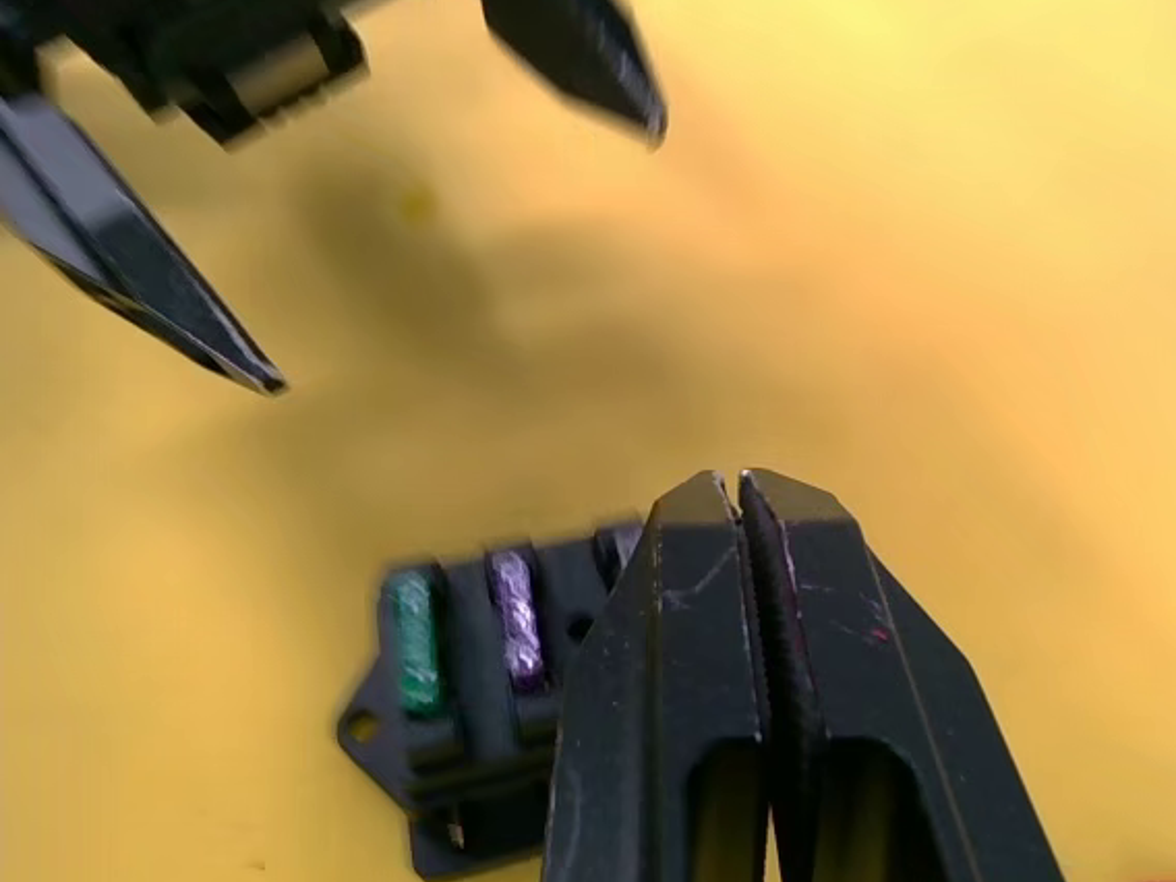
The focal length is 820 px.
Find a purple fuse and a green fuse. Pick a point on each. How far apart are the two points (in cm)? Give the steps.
Purple fuse: at (508, 572), depth ~ 12.8 cm
Green fuse: at (410, 593), depth ~ 12.4 cm
Difference in the image plane ~ 1.5 cm
Depth difference = 12.8 - 12.4 = 0.4 cm
Distance = sqrt(difference in the image plane**2 + depth difference**2) = sqrt(1.5**2 + 0.4**2) = 1.6 cm
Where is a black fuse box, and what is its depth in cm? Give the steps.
Position in the image: (444, 725)
Edge pixels: (414, 863), (515, 545)
Span in the image = sqrt((515 - 414)**2 + (863 - 545)**2) = 334 px
Physical span ~ 4.9 cm
Distance from the camera = focal length * physical span / span in the image = 820 * 4.9 / 334 = 12.0 cm
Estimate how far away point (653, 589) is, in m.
0.070
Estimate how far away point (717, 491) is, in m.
0.087
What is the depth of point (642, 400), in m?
0.183
